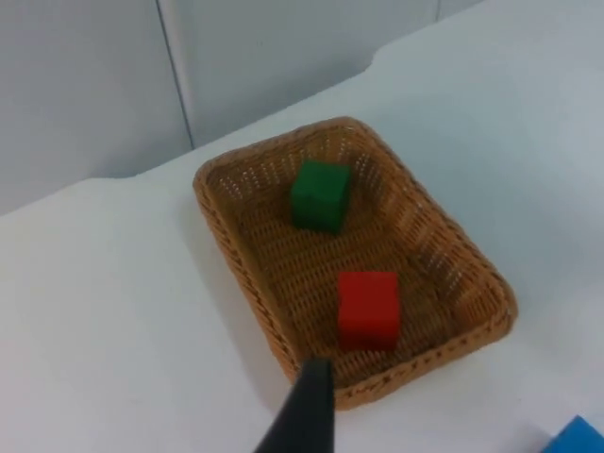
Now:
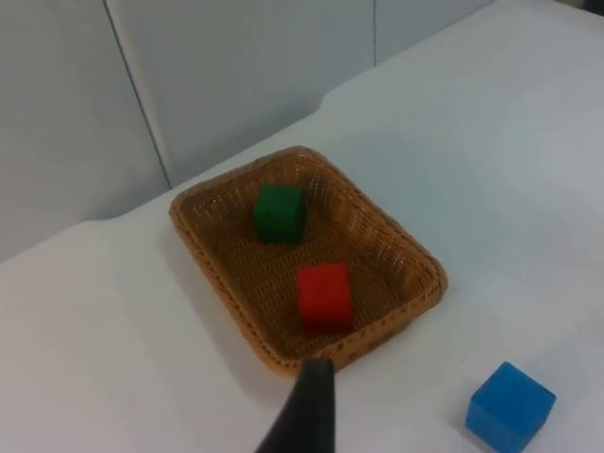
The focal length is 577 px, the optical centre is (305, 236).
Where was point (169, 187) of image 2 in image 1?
[192, 145]
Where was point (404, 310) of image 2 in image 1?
[464, 342]
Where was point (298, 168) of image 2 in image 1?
[344, 143]
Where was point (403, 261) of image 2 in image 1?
[462, 274]
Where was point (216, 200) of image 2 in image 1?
[247, 173]
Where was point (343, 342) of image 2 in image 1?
[391, 373]
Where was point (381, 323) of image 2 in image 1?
[437, 354]
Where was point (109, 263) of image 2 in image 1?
[120, 232]
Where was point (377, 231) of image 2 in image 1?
[433, 233]
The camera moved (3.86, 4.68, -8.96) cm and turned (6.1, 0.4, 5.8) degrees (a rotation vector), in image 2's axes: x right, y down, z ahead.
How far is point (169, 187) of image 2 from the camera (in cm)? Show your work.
In image 1: (192, 145)
Lens distortion: small
Corrected for the turn = (192, 145) rotated by (-6.1, -0.4, -5.8) degrees = (184, 219)
Parallax in y = 219 - 187 = 32 px
Pixels from centre = 219 - 236 = -17 px
Depth = (focal length · move down - pixels from centre · move ahead) / parallax = (577 · 4.68 - (-17) · (-8.96)) / 32 = (2700.36 - 152.32) / 32 = 2548.04 / 32 = 79.6 cm
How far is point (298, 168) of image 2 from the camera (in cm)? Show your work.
In image 1: (344, 143)
Lens distortion: small
Corrected for the turn = (344, 143) rotated by (-6.1, -0.4, -5.8) degrees = (333, 202)
Parallax in x = 333 - 298 = 35 px
Pixels from centre = 333 - 305 = 28 px
Depth = (focal length · move right - pixels from centre · move ahead) / parallax = (577 · 3.86 - 28 · (-8.96)) / 35 = (2227.22 - (-250.88)) / 35 = 2478.1 / 35 = 70.8 cm
